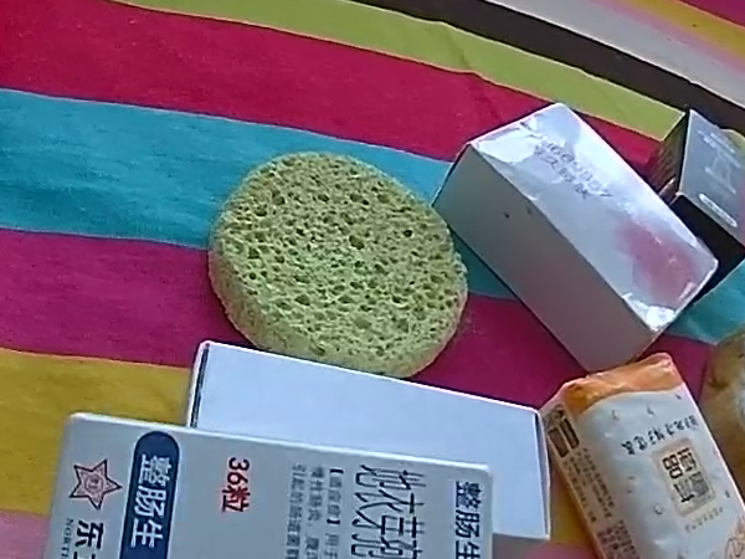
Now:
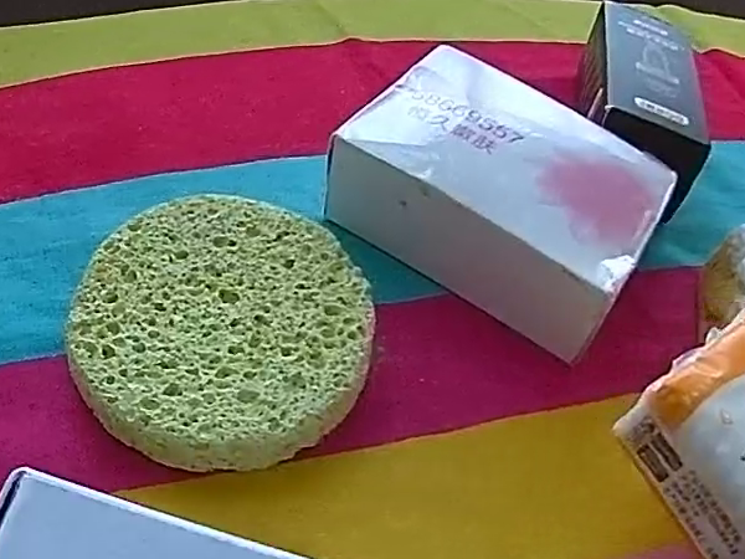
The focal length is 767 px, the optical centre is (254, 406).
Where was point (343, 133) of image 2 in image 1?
[476, 145]
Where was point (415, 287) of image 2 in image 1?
[492, 286]
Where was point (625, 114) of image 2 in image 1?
[689, 204]
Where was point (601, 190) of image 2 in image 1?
[660, 255]
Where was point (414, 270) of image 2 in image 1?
[493, 272]
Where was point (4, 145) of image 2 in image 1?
[166, 61]
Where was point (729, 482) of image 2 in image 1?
moved
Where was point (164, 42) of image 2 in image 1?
[317, 22]
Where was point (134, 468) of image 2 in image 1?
hidden
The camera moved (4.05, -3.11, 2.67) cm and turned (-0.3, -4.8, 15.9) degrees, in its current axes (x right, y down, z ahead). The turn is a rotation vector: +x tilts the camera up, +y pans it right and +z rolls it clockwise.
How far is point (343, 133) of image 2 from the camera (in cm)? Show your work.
Match in image 1: (476, 145)
Lens distortion: too large to triangulate
Depth by eye ≈ 19.9 cm
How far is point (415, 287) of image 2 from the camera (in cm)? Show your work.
Match in image 1: (492, 286)
Lens distortion: too large to triangulate
Depth by eye ≈ 21.6 cm
